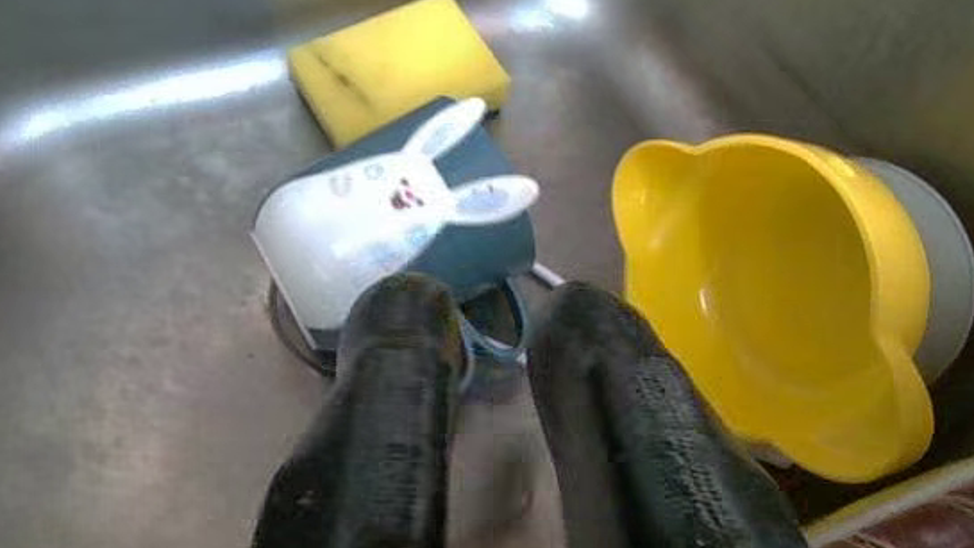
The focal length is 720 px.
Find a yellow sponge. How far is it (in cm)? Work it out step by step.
Pixel: (374, 70)
Opposite edges: (312, 105), (485, 44)
Size in pixels = √((485 - 312)² + (105 - 44)²) = 183 px
Physical size ≈ 9.0 cm
Depth = focal length × physical size / size in pixels = 720 × 9.0 / 183 = 35.4 cm
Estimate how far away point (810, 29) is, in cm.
28.3
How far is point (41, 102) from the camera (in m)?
0.32
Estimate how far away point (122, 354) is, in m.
0.29
